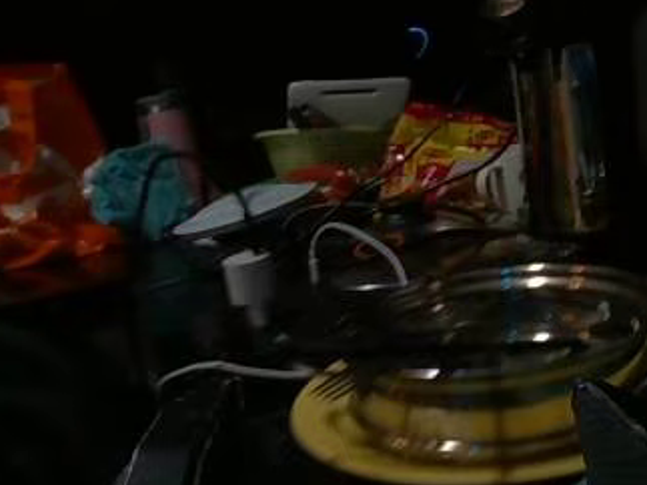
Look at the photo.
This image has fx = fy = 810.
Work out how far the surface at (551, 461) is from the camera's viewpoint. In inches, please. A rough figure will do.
13 inches.
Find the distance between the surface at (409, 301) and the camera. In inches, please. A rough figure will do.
19 inches.
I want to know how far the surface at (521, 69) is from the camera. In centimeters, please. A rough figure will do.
61 centimeters.
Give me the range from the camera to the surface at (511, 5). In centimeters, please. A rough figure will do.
58 centimeters.
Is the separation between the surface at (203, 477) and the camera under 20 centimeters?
Yep.
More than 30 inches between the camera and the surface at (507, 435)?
Nope.
